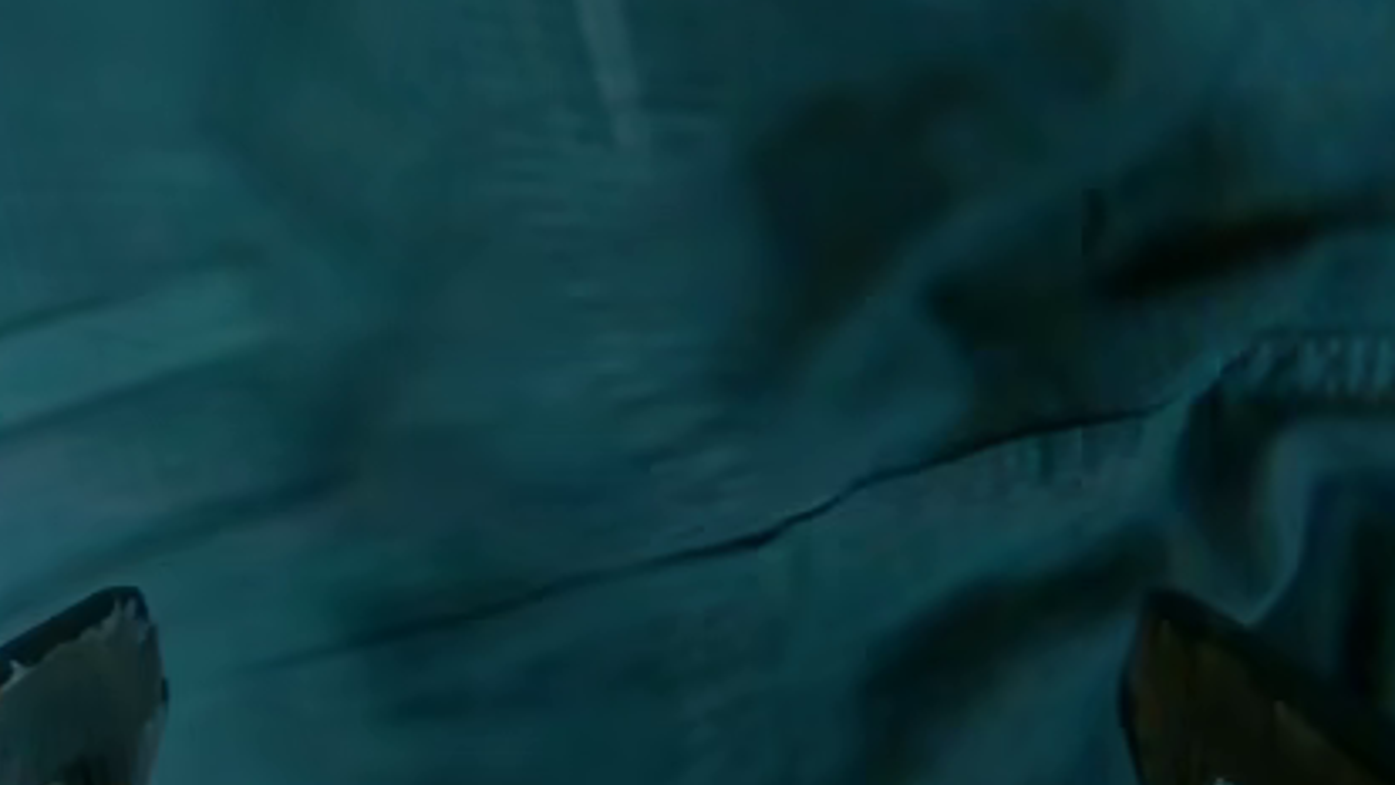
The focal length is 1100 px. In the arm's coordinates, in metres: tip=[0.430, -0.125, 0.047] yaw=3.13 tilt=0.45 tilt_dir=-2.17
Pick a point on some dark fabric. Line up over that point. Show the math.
Dark fabric: pixel (955, 217)
Where the gripper would land: (534, 465)
Error right in the image ≈ 0.064 m
Error up in the image ≈ 0.035 m
Image right, in the arm's axes = (cos(yaw), sin(yaw)) = (cos(3.13), sin(3.13)) = (-1.000, 0.012)
Image up, in the arm's axes = (-sin(yaw), cos(yaw)) = (-0.012, -1.000)
Move = error right × image right + error up × image up = 0.064 × (-1.000, 0.012) + 0.035 × (-0.012, -1.000) = (-0.064, -0.034) m
Goal = tip + move = (0.430, -0.125) + (-0.064, -0.034) = (0.366, -0.159) m
Distance to move = √((-0.064)² + (-0.034)²) = 0.072 m
Already lined up (within 0.02 m)? 0.072 ≥ 0.02, so no
